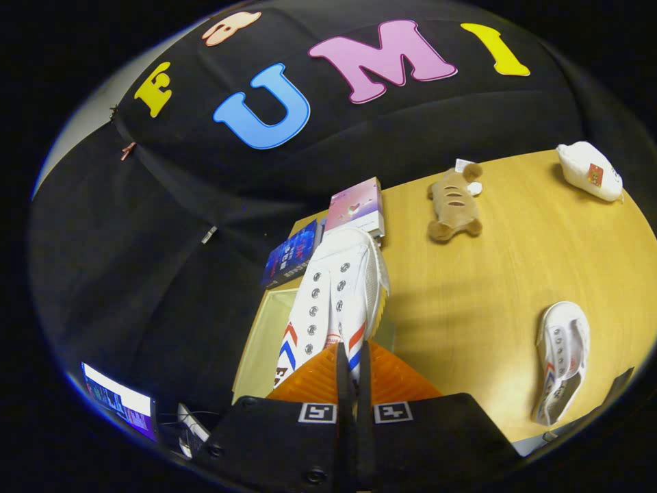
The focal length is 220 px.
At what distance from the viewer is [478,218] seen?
1.255 feet

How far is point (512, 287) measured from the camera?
275 mm

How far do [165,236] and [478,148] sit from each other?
1.327 m

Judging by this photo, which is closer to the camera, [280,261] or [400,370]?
[400,370]

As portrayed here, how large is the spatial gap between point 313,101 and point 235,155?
378 millimetres

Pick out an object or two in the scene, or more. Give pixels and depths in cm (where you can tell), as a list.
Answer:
- white pouch (590, 171)
- wooden table (501, 287): 29.1 cm
- pale open storage box (258, 342): 35.4 cm
- brown plush toy (454, 203): 41.1 cm
- lit screen (118, 400)
- white canvas shoe (337, 294)

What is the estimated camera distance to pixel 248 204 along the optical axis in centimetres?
97.7

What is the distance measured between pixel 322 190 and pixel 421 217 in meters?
0.424

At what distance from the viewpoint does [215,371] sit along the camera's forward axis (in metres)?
0.780

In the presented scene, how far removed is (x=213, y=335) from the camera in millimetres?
868

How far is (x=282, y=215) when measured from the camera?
3.270ft

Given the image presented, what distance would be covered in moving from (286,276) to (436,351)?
19.18 inches

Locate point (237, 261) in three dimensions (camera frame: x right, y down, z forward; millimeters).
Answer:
(-477, 86, 1100)

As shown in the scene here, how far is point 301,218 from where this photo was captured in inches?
38.76

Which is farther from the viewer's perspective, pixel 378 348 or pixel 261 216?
pixel 261 216

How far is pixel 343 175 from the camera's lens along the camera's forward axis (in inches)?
29.83

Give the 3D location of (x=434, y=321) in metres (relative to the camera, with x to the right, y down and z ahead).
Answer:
(0.182, 0.150, 0.338)

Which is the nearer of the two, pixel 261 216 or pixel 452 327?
pixel 452 327
